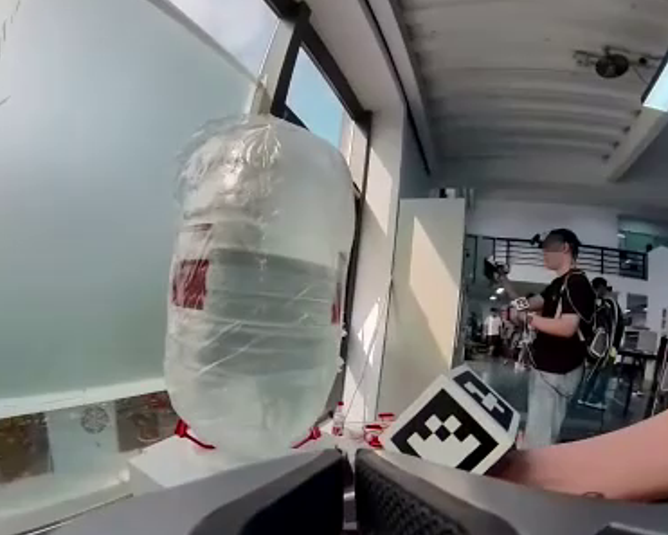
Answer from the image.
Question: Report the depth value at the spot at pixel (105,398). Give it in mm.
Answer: Roughly 573 mm

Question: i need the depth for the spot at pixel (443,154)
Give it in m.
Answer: Roughly 2.694 m

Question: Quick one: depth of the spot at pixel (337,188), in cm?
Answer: Roughly 37.7 cm

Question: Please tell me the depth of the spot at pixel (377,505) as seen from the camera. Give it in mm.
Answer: Roughly 73 mm

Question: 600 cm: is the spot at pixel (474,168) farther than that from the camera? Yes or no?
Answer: No

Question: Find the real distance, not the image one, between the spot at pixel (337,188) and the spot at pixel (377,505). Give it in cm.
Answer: Roughly 36.0 cm

